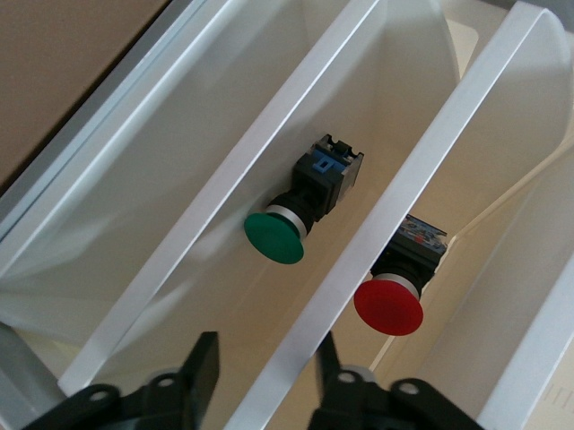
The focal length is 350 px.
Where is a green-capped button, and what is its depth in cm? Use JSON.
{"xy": [274, 237], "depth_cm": 19.2}
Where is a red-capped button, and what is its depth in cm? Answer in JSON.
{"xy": [388, 305], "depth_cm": 19.4}
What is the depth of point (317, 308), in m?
0.131
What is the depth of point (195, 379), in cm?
12.5
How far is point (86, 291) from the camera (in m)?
0.199
